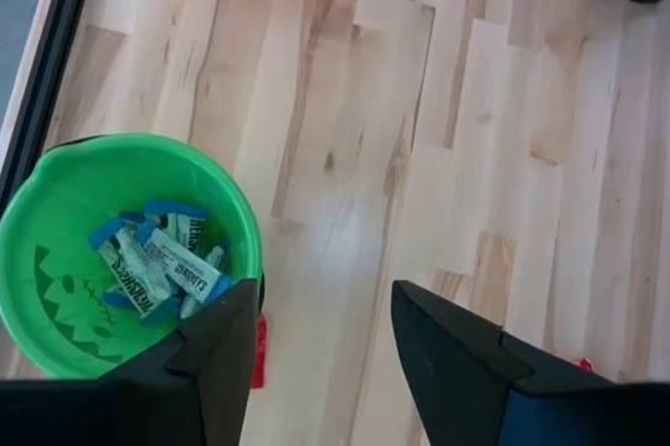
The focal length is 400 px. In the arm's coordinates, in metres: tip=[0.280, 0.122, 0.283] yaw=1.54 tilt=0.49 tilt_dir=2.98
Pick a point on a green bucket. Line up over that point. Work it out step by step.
Green bucket: pixel (125, 248)
Going straight down, the gripper lands at: (281, 285)
Gap right in the picture ≈ -0.128 m
Gap up in the picture ≈ 0.029 m
Picture right, in the arm's axes = (cos(yaw), sin(yaw)) = (cos(1.54), sin(1.54)) = (0.031, 1.000)
Picture up, in the arm's axes = (-sin(yaw), cos(yaw)) = (-1.000, 0.031)
Move = gap right × picture right + gap up × picture up = -0.128 × (0.031, 1.000) + 0.029 × (-1.000, 0.031) = (-0.033, -0.127) m
New position = tip + move = (0.280, 0.122) + (-0.033, -0.127) = (0.247, -0.005) m
Distance to move = √((-0.033)² + (-0.127)²) = 0.131 m
Lined up to begin with (within 0.02 m)? 0.131 ≥ 0.02, so no
